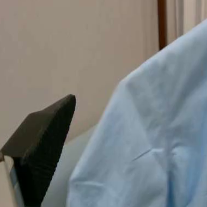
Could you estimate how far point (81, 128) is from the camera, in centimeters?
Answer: 78 cm.
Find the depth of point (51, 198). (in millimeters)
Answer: 554 mm.
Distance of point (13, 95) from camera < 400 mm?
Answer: Nope.
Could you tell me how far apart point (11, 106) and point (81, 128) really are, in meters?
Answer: 0.28 m.
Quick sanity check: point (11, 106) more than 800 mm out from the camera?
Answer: Nope.
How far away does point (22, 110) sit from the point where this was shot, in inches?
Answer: 24 in.
